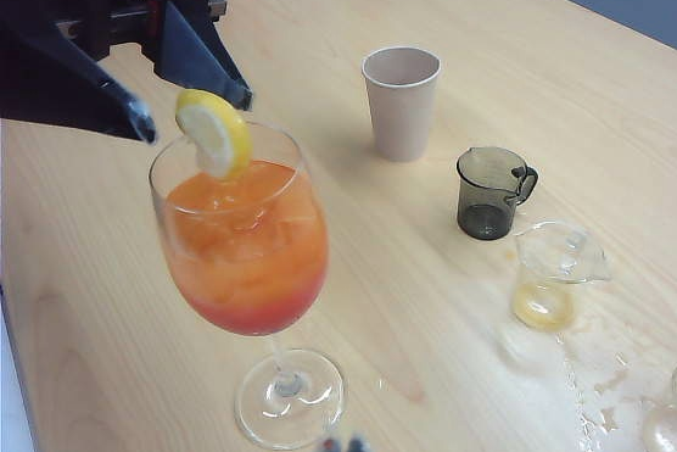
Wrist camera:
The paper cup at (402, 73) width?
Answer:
Approximately 2.3 in.
